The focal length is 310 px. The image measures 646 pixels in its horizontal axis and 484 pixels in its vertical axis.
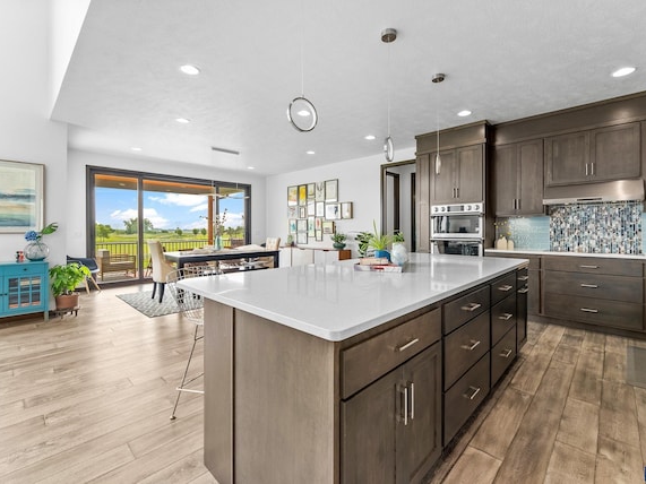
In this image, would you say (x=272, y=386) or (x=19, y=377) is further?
(x=19, y=377)

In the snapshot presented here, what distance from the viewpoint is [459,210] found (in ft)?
14.7

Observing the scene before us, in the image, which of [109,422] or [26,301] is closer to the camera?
[109,422]

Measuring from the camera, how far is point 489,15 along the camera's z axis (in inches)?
83.2

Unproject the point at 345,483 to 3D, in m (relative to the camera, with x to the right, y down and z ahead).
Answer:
(0.07, 0.74, 0.96)

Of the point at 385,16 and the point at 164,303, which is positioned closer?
the point at 385,16

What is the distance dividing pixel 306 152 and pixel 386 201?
6.09 feet

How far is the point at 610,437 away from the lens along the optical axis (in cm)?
172

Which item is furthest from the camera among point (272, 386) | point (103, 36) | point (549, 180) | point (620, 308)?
point (549, 180)

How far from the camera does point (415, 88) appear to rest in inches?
128

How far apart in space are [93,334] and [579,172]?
5.93 m

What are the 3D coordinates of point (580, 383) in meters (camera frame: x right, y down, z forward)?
(1.96, 1.08, 2.32)

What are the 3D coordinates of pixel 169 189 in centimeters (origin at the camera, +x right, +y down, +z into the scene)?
(-352, -121, 733)

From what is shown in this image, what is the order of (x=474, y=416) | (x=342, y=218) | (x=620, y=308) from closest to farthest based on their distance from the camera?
(x=474, y=416) → (x=620, y=308) → (x=342, y=218)

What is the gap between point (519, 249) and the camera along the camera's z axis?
437 cm

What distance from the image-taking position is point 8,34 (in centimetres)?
402

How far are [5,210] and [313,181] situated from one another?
5.27 meters

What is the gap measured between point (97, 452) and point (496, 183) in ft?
16.2

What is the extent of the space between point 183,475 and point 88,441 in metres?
0.67

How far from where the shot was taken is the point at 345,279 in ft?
5.90

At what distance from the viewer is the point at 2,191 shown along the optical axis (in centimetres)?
403

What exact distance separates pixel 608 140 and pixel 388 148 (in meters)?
2.86

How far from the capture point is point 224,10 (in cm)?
214
